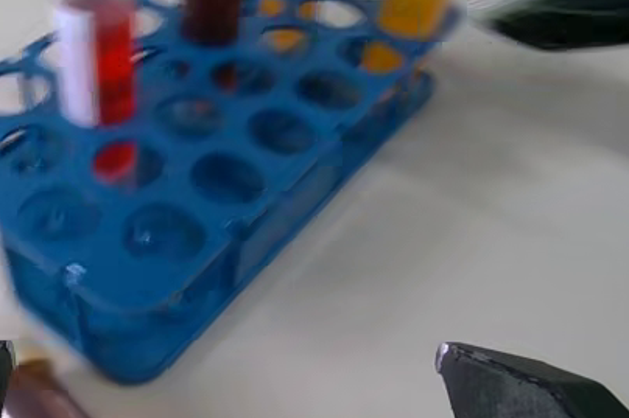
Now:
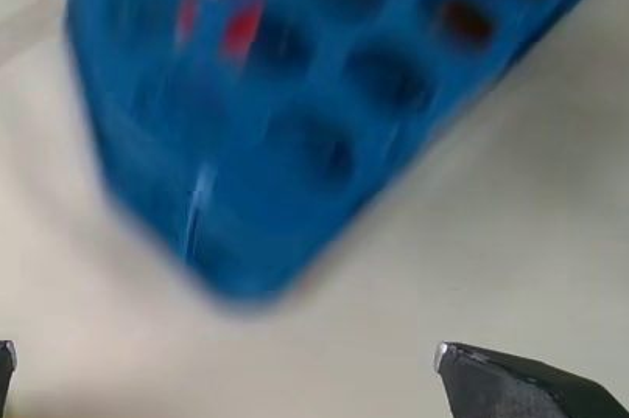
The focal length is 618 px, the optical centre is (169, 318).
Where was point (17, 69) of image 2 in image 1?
out of view
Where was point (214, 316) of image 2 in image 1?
[103, 396]
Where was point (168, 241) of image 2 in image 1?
[61, 335]
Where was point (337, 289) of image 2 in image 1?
[211, 367]
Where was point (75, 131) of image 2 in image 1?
out of view
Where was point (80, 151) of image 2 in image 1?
out of view
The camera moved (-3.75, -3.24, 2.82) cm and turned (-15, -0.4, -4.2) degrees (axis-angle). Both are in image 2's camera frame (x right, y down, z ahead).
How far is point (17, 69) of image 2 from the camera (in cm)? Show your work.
Match in image 1: out of view, so can't triangulate
Estimated depth ~ 22.9 cm
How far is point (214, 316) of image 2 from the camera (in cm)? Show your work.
Match in image 1: (103, 396)
Lens distortion: small
Corrected for the turn = (103, 396) rotated by (15, 0.4, 4.2) degrees = (108, 228)
Parallax in x = 108 - 214 = -106 px
Pixels from centre = 108 - 169 = -61 px
Depth = (focal length * move right - pixels from centre * move ahead) / parallax = (618 * (-3.75) - (-61) * 2.82) / (-106) = (-2317.5 - (-172.02)) / (-106) = -2145.48 / (-106) = 20.2 cm
